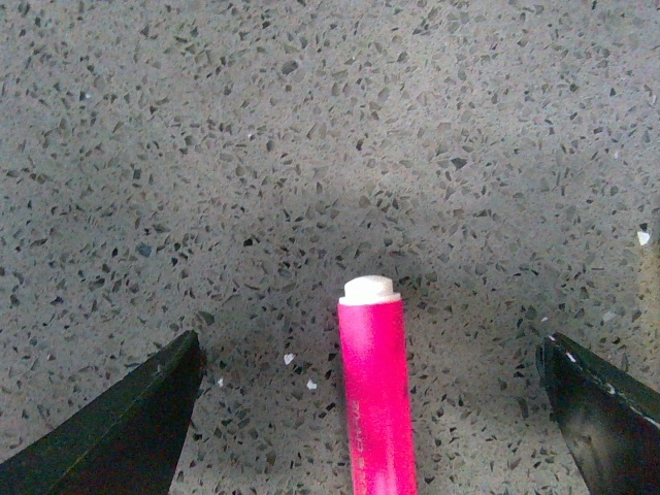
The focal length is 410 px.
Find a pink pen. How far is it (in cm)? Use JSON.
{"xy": [372, 330], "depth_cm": 9.3}
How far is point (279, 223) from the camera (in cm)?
10.6
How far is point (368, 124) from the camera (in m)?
0.108
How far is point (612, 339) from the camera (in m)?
0.106
